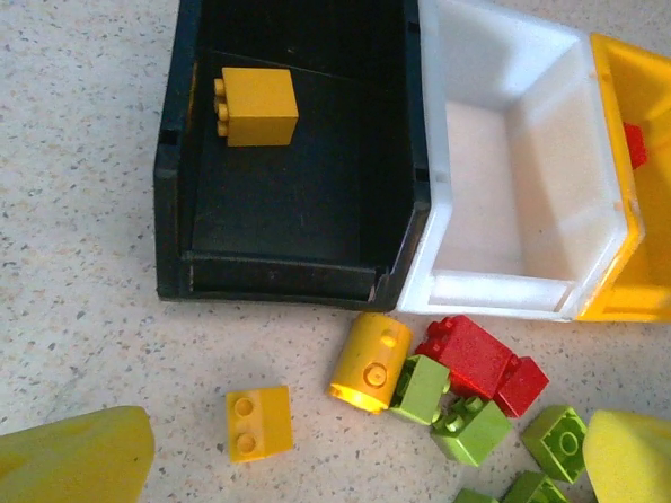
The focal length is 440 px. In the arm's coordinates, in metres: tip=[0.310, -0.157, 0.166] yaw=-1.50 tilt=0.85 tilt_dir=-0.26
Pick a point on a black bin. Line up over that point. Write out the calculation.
Black bin: pixel (317, 219)
Spot straight below the gripper: (274, 422)
Gap right in the image ~ 0.020 m
Gap up in the image ~ 0.117 m
Image right, in the arm's axes = (cos(yaw), sin(yaw)) = (cos(-1.50), sin(-1.50)) = (0.071, -0.997)
Image up, in the arm's axes = (-sin(yaw), cos(yaw)) = (0.997, 0.071)
Move = gap right * image right + gap up * image up = 0.020 * (0.071, -0.997) + 0.117 * (0.997, 0.071) = (0.118, -0.012) m
Target = tip + move = (0.310, -0.157) + (0.118, -0.012) = (0.428, -0.169) m
Distance to move = sqrt(0.118**2 + (-0.012)**2) = 0.119 m
Lined up already (within 0.02 m)? 0.119 >= 0.02, so no
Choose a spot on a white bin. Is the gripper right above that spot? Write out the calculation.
White bin: pixel (524, 231)
Spot straight below the gripper: (274, 422)
Gap right in the image ~ 0.169 m
Gap up in the image ~ 0.127 m
Image right, in the arm's axes = (cos(yaw), sin(yaw)) = (cos(-1.50), sin(-1.50)) = (0.071, -0.997)
Image up, in the arm's axes = (-sin(yaw), cos(yaw)) = (0.997, 0.071)
Move = gap right * image right + gap up * image up = 0.169 * (0.071, -0.997) + 0.127 * (0.997, 0.071) = (0.139, -0.159) m
Target = tip + move = (0.310, -0.157) + (0.139, -0.159) = (0.449, -0.316) m
Distance to move = sqrt(0.139**2 + (-0.159)**2) = 0.211 m
Lined up (within 0.02 m)? 0.211 >= 0.02, so no
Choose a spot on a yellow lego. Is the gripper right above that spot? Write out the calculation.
Yellow lego: pixel (254, 102)
Spot straight below the gripper: (274, 422)
Gap right in the image ~ -0.025 m
Gap up in the image ~ 0.168 m
Image right, in the arm's axes = (cos(yaw), sin(yaw)) = (cos(-1.50), sin(-1.50)) = (0.071, -0.997)
Image up, in the arm's axes = (-sin(yaw), cos(yaw)) = (0.997, 0.071)
Move = gap right * image right + gap up * image up = -0.025 * (0.071, -0.997) + 0.168 * (0.997, 0.071) = (0.166, 0.037) m
Target = tip + move = (0.310, -0.157) + (0.166, 0.037) = (0.476, -0.120) m
Distance to move = sqrt(0.166**2 + 0.037**2) = 0.170 m
Lined up (within 0.02 m)? 0.170 >= 0.02, so no
